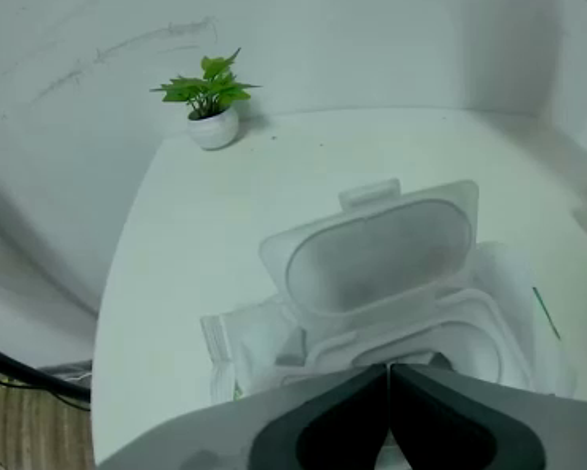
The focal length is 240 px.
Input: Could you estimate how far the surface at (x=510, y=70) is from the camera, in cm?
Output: 26.7
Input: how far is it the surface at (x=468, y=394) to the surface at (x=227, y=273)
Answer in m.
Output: 0.160
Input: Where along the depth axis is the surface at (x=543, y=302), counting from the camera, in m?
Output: 0.108
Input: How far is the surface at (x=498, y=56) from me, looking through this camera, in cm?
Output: 25.4
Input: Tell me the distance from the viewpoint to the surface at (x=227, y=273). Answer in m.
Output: 0.176
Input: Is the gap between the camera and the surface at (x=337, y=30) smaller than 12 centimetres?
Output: no
